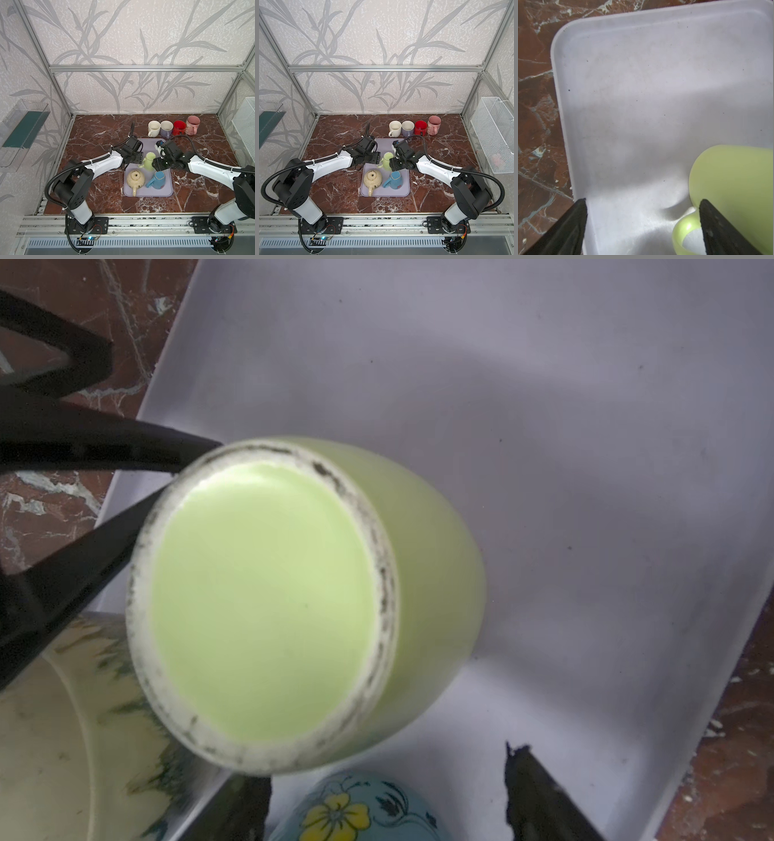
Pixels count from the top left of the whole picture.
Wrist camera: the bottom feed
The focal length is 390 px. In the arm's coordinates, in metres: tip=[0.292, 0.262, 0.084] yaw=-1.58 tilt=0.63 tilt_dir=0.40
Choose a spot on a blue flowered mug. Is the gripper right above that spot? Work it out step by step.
Blue flowered mug: at (355, 830)
Spot straight below the gripper: (427, 692)
Gap right in the image ~ -0.020 m
Gap up in the image ~ -0.035 m
Image right, in the arm's axes = (cos(yaw), sin(yaw)) = (cos(-1.58), sin(-1.58)) = (-0.009, -1.000)
Image up, in the arm's axes = (-sin(yaw), cos(yaw)) = (1.000, -0.009)
Move = gap right * image right + gap up * image up = -0.020 * (-0.009, -1.000) + (-0.035) * (1.000, -0.009) = (-0.035, 0.020) m
Target = tip + move = (0.292, 0.262) + (-0.035, 0.020) = (0.257, 0.282) m
Distance to move = sqrt((-0.035)**2 + 0.020**2) = 0.040 m
Lined up (within 0.02 m)? 0.040 >= 0.02, so no
